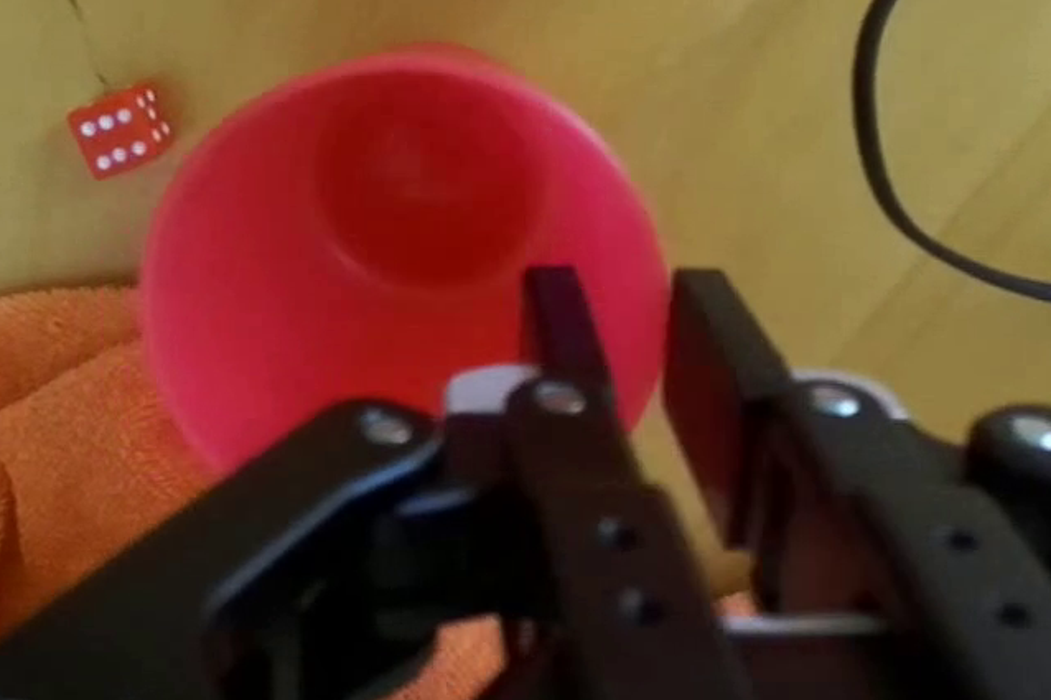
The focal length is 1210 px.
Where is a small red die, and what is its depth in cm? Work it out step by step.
Pixel: (124, 130)
Edge pixels: (79, 150), (163, 112)
Size in pixels = √((163 - 79)² + (150 - 112)²) = 92 px
Actual size ≈ 1.8 cm
Distance = focal length · actual size / size in pixels = 1210 · 1.8 / 92 = 23.7 cm
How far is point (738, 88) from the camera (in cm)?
24.7
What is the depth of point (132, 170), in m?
0.262
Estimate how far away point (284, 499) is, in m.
0.109
